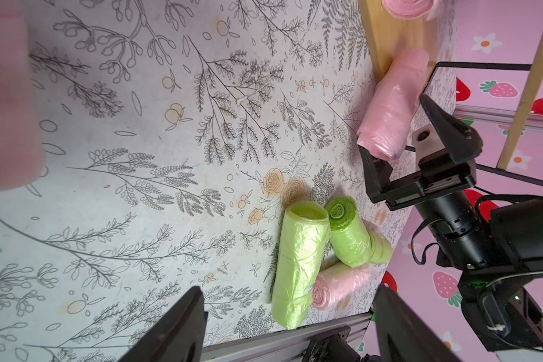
Poking the overhanging pink roll at pixel (410, 0) so it moves toward the image's vertical centre line: left or right side?
Answer: right
Suppose a robot labels objects in order along a horizontal pass, and the green roll at pixel (305, 227) gets a later label than the overhanging pink roll at pixel (410, 0). Did it start at the left or right?
Answer: right
In a coordinate system for this image where y increases upward, would the green roll at pixel (305, 227) get a higher y value than the overhanging pink roll at pixel (410, 0)?
Answer: no
